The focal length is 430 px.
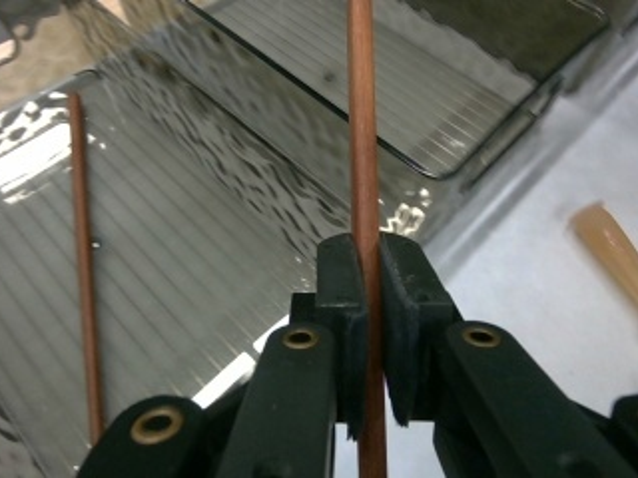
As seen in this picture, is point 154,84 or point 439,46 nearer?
point 154,84

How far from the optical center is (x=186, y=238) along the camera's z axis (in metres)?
0.240

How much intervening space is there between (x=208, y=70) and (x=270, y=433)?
0.241 meters

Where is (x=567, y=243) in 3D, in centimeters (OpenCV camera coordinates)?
(14.2, 0.3, 24.2)

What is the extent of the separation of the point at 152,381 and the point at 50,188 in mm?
136

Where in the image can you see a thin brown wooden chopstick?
[363,128]

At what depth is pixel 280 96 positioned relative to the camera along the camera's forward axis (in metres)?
0.214

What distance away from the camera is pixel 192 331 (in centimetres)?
21.4

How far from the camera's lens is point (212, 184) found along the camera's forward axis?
25.8cm

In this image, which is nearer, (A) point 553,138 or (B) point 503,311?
(B) point 503,311

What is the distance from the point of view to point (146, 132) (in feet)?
0.910

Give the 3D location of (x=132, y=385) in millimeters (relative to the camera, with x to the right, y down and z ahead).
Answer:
(-86, 68, 201)

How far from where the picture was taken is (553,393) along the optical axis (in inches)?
2.22

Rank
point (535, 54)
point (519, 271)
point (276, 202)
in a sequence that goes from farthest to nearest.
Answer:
point (535, 54), point (519, 271), point (276, 202)

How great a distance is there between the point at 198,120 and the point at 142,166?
66 millimetres

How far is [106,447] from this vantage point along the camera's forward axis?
53 mm

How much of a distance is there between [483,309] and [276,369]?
0.604 ft

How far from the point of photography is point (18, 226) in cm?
24.3
